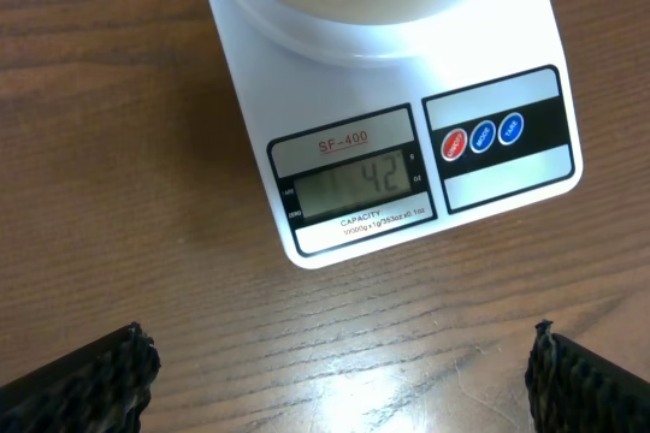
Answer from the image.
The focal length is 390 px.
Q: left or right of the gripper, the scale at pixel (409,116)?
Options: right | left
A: right
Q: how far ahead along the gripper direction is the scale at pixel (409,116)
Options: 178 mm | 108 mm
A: 108 mm
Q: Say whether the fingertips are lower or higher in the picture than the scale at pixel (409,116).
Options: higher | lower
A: lower
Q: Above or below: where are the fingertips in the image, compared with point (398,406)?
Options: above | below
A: above
